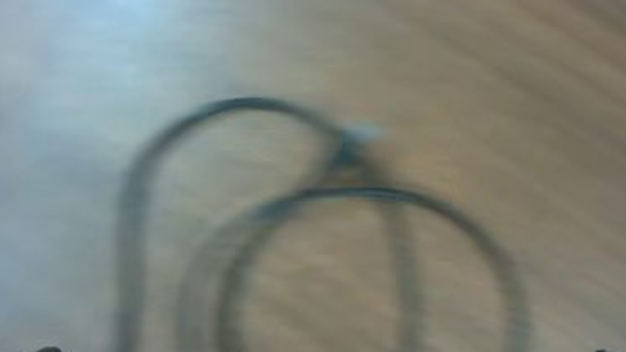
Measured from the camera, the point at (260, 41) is 0.23 m away.
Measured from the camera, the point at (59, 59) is 0.23 m away.
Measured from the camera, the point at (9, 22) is 0.23 m away.
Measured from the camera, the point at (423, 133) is 0.22 m away.
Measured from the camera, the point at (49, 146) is 0.23 m away.
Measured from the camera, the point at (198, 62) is 0.23 m away.
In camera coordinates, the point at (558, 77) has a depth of 0.21 m.
